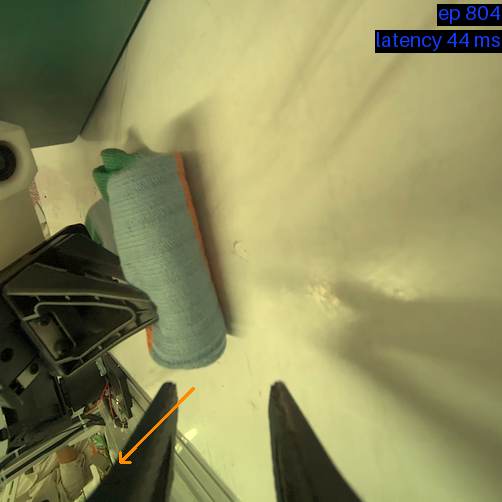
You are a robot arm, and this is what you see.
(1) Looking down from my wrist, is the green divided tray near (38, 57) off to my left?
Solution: yes
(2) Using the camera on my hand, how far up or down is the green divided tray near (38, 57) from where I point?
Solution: 101 mm up relative to the gripper axis.
